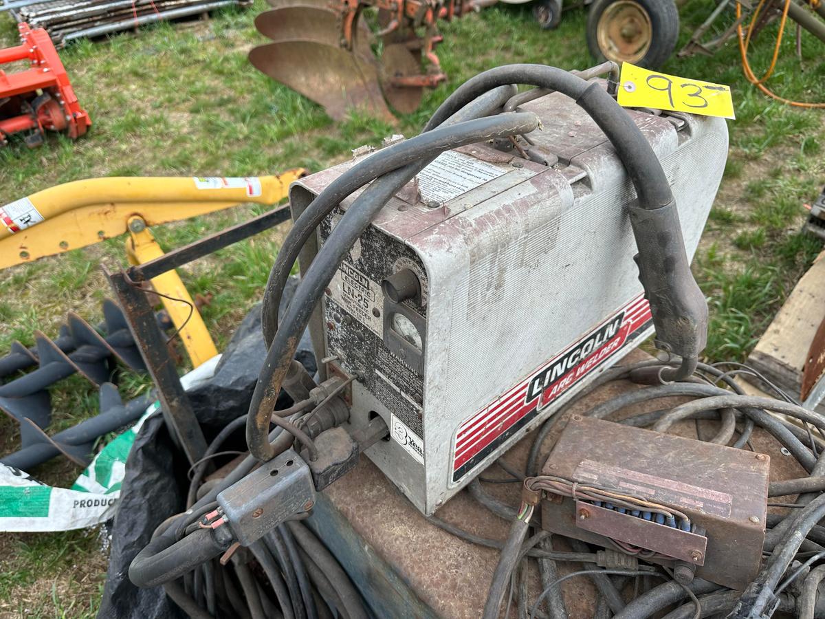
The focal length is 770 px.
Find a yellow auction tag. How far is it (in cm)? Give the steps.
Location: (672, 92)
Opposite edges: (620, 83), (733, 104)
Span in pixels = sqrt((733 - 620)**2 + (104 - 83)**2) = 115 px
True span ~ 13.0 cm
Depth = focal length * true span / span in pixels = 770 * 13.0 / 115 = 87.0 cm
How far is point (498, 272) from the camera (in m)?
0.733
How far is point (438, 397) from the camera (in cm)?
75.6
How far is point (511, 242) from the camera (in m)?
0.725
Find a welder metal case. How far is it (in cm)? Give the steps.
Location: (498, 288)
Opposite edges: (352, 424), (696, 116)
Span in pixels = sqrt((696 - 352)**2 + (424 - 116)**2) = 462 px
True span ~ 47.7 cm
Depth = focal length * true span / span in pixels = 770 * 47.7 / 462 = 79.5 cm
